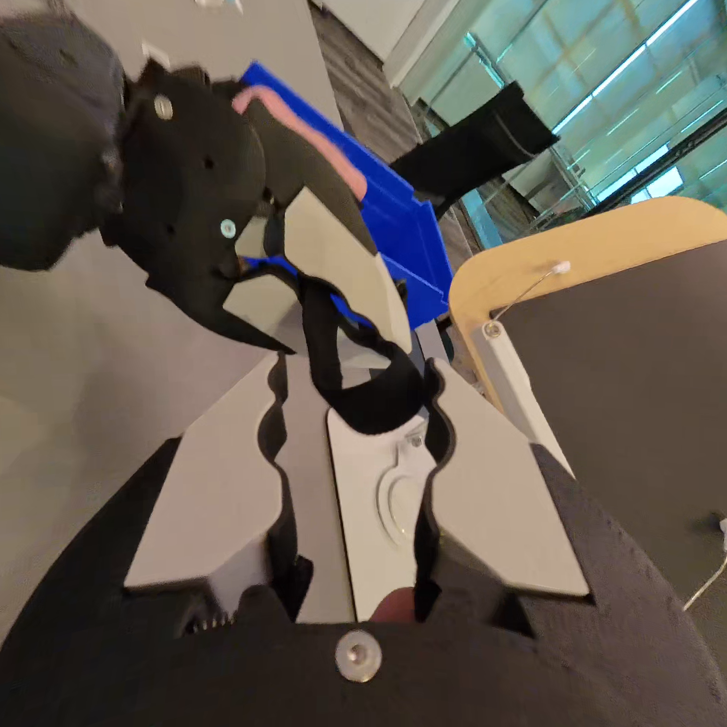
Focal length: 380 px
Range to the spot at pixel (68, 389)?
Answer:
~23.8 cm.
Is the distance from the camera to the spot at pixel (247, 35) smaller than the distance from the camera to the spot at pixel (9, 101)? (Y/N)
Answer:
N.
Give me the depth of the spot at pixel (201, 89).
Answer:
~14.1 cm.
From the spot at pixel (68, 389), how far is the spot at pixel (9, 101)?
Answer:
~22.1 cm.
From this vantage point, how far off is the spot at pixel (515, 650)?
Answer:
~4.7 cm.
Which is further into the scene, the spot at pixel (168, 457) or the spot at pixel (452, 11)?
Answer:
The spot at pixel (452, 11).
